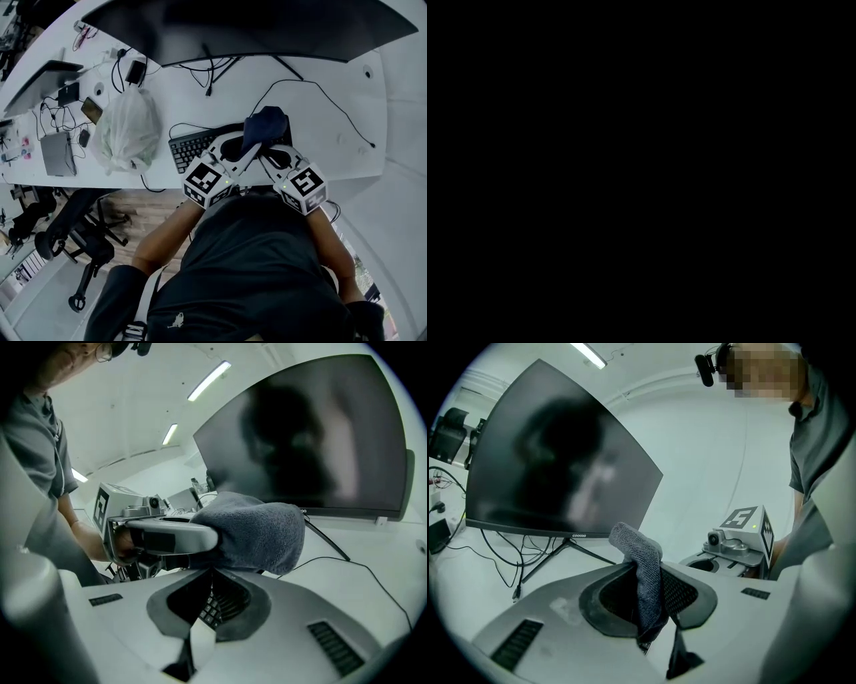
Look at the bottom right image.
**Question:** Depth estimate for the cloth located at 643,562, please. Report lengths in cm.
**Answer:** Somewhere near 8.5 cm.

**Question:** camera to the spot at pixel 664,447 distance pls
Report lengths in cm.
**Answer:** Maybe 96.2 cm.

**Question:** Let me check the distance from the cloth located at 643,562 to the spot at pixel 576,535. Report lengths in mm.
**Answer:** Looks like 278 mm.

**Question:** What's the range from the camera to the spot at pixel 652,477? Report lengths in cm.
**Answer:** 44.8 cm.

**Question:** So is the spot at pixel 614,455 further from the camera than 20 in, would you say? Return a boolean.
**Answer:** false

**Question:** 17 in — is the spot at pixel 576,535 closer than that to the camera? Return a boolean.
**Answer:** true

